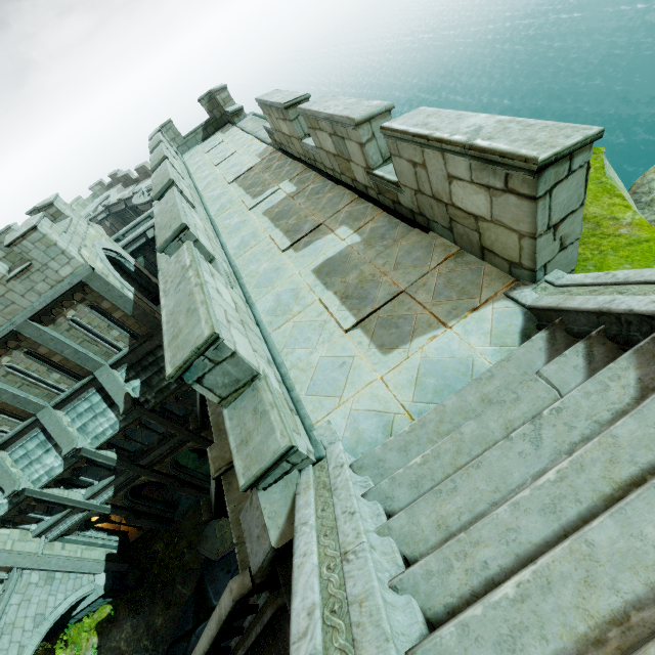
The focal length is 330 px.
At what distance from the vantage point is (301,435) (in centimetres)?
328

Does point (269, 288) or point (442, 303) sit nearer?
point (442, 303)

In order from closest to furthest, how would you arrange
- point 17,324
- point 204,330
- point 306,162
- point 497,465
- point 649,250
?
point 497,465 < point 204,330 < point 649,250 < point 306,162 < point 17,324

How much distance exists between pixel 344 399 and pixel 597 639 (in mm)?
2505

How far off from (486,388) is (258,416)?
210 centimetres

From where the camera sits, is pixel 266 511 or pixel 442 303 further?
pixel 442 303

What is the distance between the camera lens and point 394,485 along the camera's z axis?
2447 millimetres

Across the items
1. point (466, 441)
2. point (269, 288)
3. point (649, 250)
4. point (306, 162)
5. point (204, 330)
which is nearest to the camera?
point (466, 441)

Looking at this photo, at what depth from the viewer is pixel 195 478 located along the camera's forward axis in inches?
802

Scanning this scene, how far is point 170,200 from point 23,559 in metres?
20.7

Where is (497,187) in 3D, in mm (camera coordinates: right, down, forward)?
(1523, -1249, 2928)

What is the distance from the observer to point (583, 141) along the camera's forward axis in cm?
249

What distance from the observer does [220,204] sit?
898 centimetres

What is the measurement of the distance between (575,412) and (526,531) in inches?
33.1

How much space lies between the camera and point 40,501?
1644 centimetres

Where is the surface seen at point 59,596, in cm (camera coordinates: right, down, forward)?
(-1380, 1386, 1689)

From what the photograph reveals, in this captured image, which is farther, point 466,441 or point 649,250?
point 649,250

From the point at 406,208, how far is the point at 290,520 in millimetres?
4189

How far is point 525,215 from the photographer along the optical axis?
285cm

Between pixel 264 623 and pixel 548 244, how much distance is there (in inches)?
351

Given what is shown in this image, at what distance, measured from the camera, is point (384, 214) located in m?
5.38

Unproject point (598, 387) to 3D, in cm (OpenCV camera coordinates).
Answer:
(170, 38, 206)

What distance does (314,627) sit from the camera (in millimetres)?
1634
